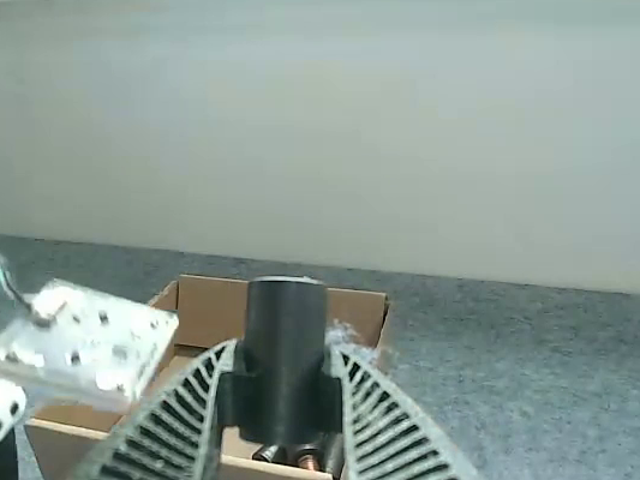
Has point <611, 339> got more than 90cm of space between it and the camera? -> No.
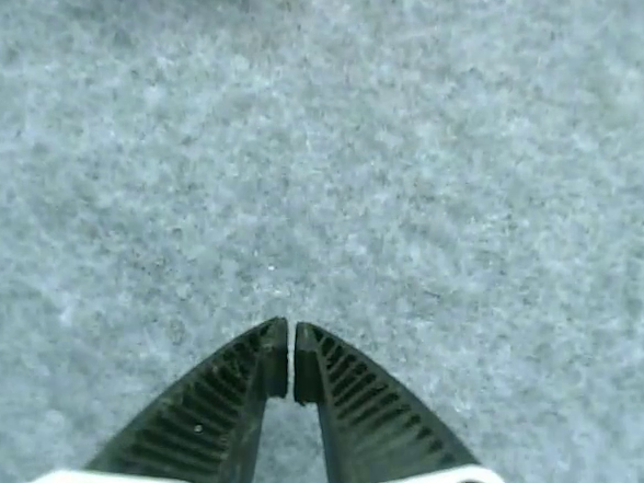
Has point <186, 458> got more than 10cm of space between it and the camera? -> No.
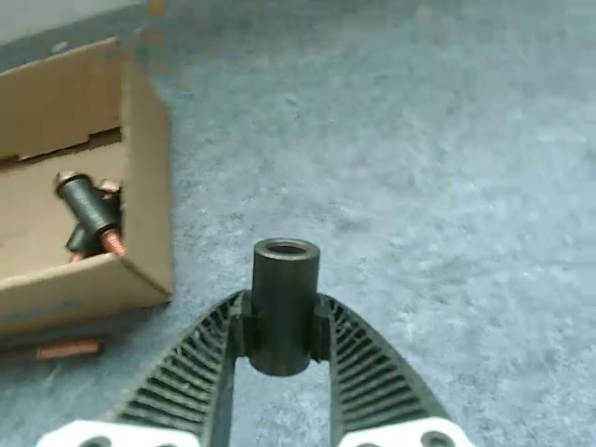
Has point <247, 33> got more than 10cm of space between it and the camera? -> Yes.
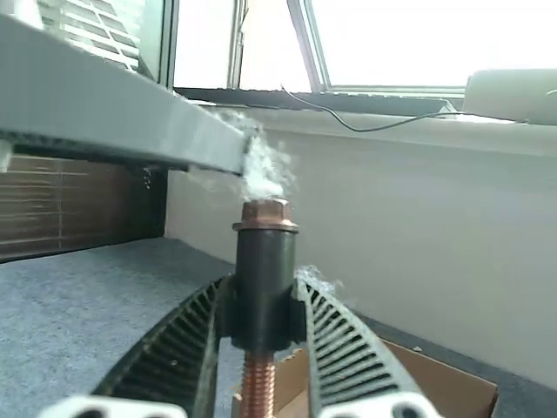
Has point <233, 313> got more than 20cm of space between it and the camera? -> No.
